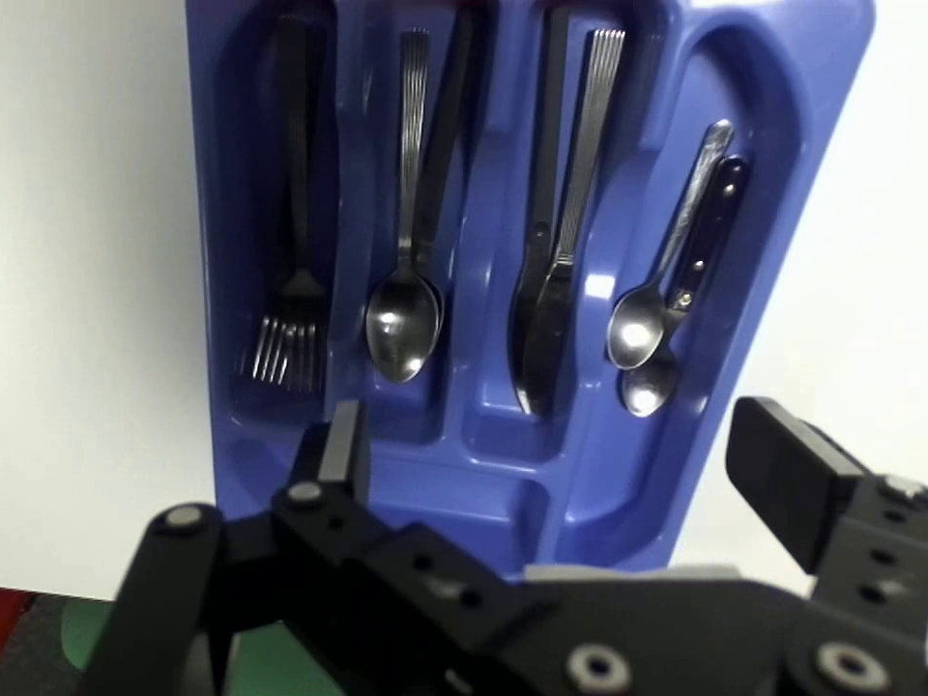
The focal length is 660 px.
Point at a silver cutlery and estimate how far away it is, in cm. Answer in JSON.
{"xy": [649, 383], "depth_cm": 39.5}
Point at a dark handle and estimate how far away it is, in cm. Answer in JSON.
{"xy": [731, 175], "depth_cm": 33.9}
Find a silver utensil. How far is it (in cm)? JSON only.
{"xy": [636, 322], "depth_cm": 37.9}
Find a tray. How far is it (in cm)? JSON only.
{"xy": [564, 486], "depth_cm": 40.2}
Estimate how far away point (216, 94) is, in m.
0.313
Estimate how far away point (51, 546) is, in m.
0.534
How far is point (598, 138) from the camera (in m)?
0.338
